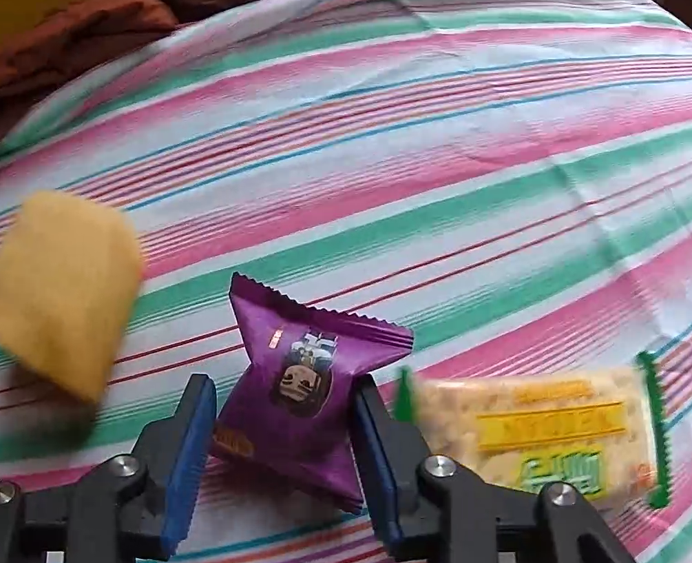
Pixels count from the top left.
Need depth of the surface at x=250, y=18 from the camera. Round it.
22 centimeters
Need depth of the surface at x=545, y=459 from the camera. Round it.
11 centimeters
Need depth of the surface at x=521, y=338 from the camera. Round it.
15 centimeters
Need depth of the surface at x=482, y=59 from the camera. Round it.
23 centimeters
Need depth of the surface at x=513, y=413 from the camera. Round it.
12 centimeters
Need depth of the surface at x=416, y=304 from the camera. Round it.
16 centimeters
